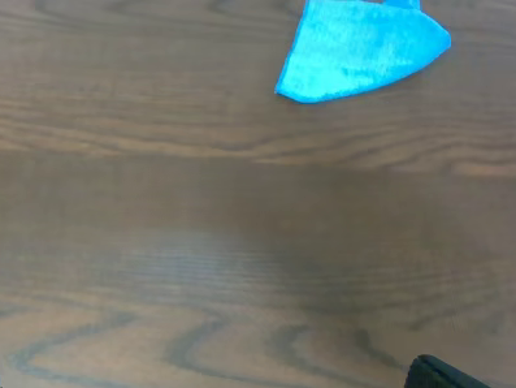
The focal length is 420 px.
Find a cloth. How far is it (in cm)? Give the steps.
Location: (367, 43)
Edges: (291, 51), (443, 51)
Size in pixels = 443 - 291 = 152 px
Actual size: about 18.2 cm
Distance from the camera = focal length * actual size / size in pixels = 420 * 18.2 / 152 = 50.3 cm
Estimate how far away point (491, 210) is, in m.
0.450
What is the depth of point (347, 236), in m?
0.432
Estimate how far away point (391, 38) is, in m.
0.511
